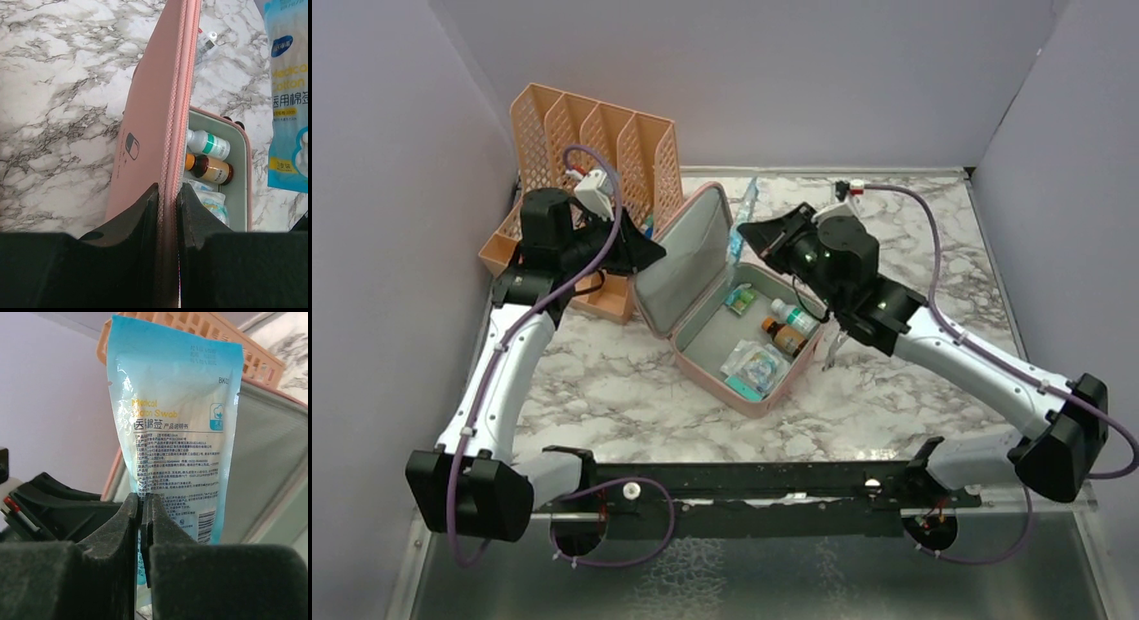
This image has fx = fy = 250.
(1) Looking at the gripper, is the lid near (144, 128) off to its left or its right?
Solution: left
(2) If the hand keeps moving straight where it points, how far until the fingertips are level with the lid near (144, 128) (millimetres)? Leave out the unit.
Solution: 45
